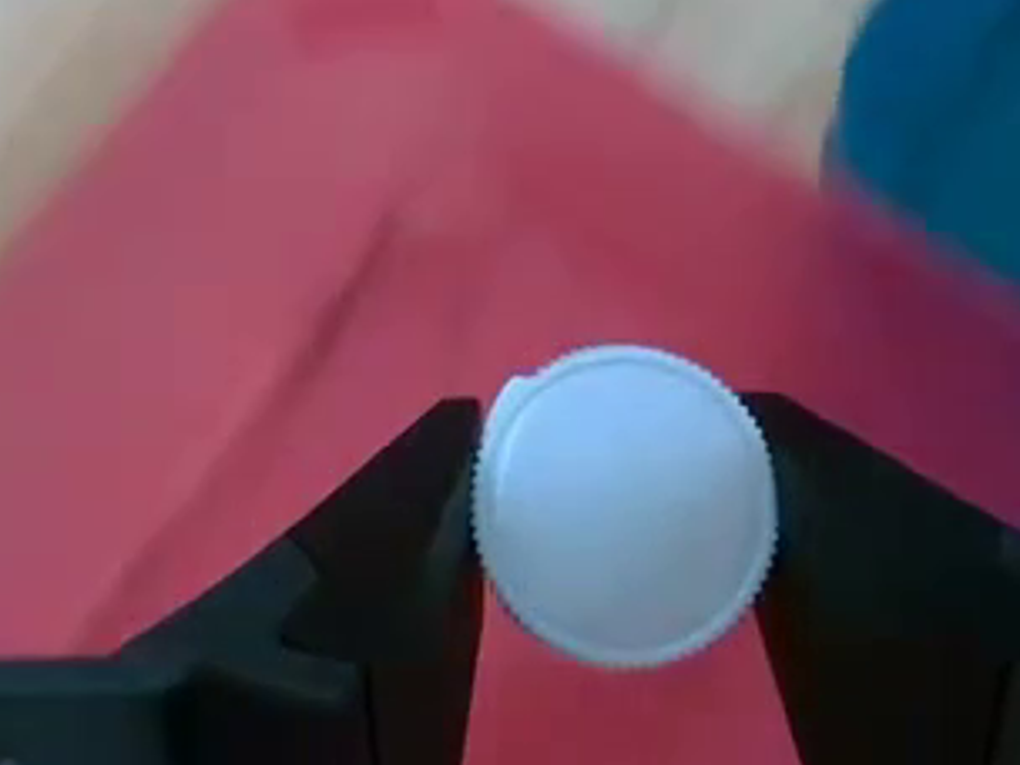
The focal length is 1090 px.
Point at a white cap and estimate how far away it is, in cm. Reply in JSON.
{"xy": [622, 504], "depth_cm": 9.0}
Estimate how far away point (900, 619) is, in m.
0.069
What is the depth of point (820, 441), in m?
0.092
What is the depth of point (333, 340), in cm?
18.0
